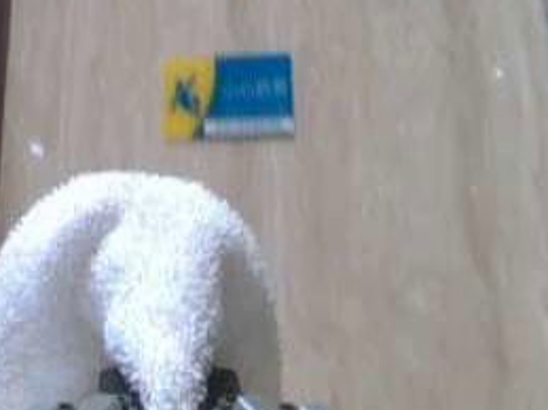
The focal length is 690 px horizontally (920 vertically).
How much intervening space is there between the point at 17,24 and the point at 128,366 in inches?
21.30

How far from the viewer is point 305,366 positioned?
60.1 cm

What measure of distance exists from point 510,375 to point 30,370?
49.6 cm

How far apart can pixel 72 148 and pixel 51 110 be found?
37 millimetres

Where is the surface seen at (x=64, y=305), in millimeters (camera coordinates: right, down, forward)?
(-62, 23, 198)

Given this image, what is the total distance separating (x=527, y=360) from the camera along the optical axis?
614mm

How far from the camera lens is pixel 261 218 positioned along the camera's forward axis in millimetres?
626

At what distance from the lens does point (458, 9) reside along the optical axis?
2.223ft

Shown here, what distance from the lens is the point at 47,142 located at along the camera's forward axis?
627 millimetres

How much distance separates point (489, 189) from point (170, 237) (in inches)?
19.49

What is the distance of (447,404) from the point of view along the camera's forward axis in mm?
603

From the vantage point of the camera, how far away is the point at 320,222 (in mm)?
628

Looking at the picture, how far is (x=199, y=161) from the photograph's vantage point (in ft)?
2.079

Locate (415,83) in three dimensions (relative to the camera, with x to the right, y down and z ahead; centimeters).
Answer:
(12.6, -8.4, 66.0)

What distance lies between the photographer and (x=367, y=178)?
0.639 m

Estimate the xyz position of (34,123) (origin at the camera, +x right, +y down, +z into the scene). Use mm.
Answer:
(-229, -58, 630)

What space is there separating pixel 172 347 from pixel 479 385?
18.75 inches

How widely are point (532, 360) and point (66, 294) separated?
19.69 inches
